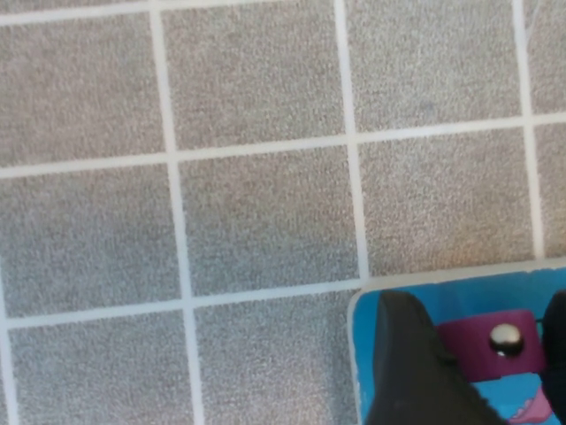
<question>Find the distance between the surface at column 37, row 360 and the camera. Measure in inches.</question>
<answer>5.4</answer>
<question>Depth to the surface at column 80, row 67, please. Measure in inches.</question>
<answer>5.5</answer>
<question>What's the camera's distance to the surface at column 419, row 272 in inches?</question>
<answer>5.6</answer>
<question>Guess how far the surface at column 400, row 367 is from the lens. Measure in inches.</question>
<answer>3.2</answer>
